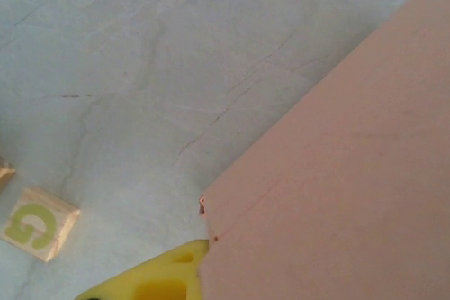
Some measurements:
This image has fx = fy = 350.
**Question:** How far should the jaws open to grab the small wooden block at pixel 40,221?
**Answer:** Approximately 31 millimeters.

**Question:** How far does the small wooden block at pixel 40,221 lie from the point of view of this shot?
**Answer:** Approximately 187 millimeters.

